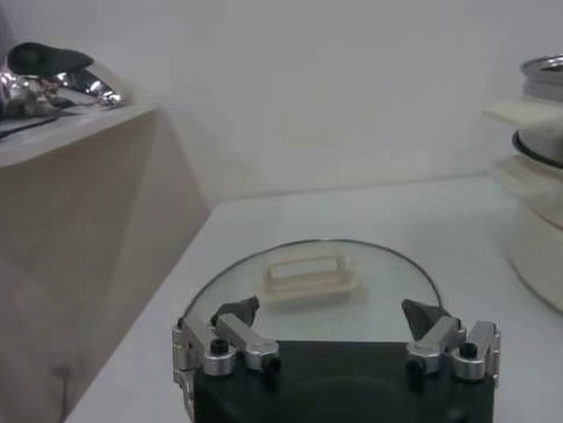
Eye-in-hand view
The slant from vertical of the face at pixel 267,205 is 90 deg.
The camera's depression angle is 25 deg.
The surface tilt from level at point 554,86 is 83 deg.
